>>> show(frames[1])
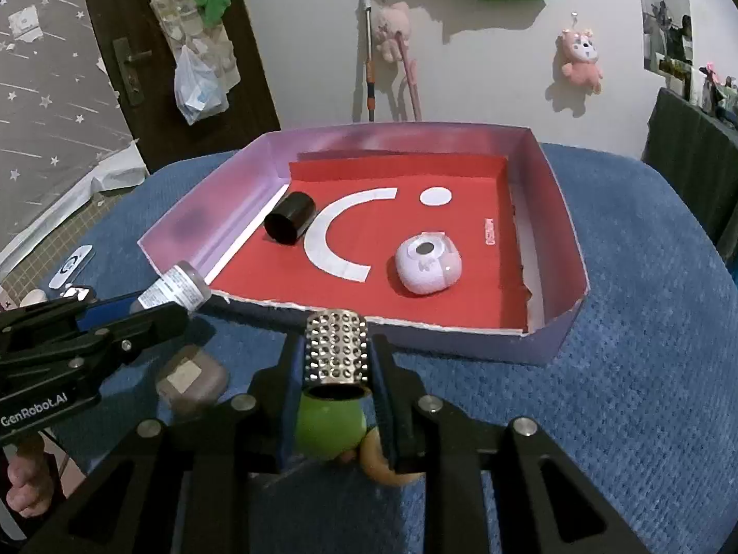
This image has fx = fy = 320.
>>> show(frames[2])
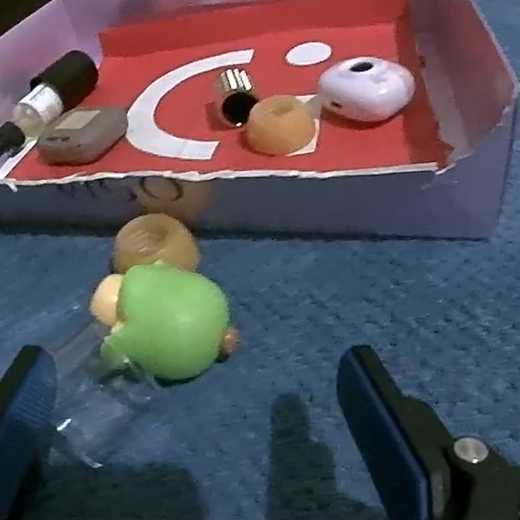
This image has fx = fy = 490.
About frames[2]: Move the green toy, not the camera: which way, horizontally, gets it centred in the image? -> Right.
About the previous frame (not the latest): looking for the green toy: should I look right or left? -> Left.
